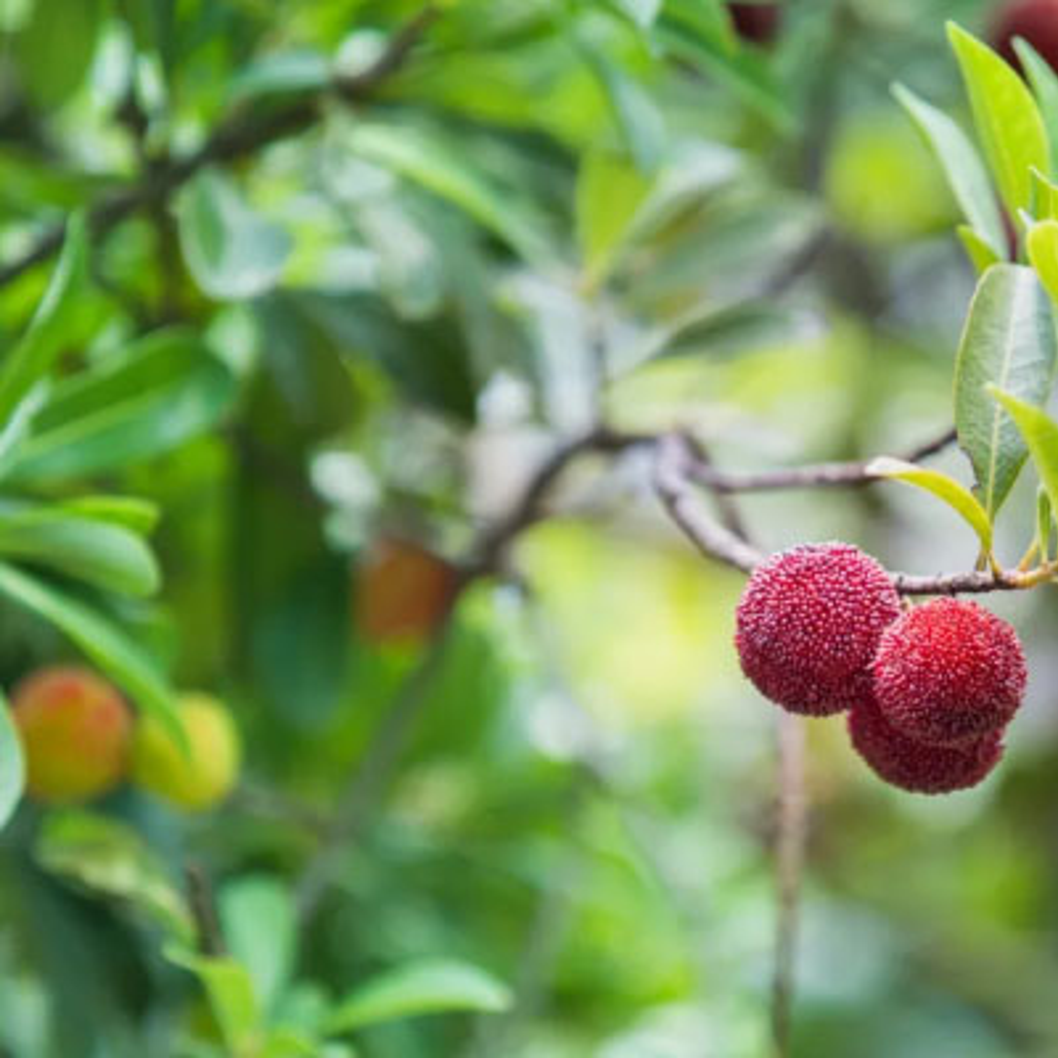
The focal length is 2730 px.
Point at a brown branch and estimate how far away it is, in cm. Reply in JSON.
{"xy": [427, 667], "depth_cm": 53.6}
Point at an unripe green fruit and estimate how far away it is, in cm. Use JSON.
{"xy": [199, 760], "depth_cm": 50.0}
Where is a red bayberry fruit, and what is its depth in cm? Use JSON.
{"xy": [813, 625], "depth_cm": 36.4}
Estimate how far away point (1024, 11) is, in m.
0.530
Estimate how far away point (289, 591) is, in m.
0.561
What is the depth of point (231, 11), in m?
0.507
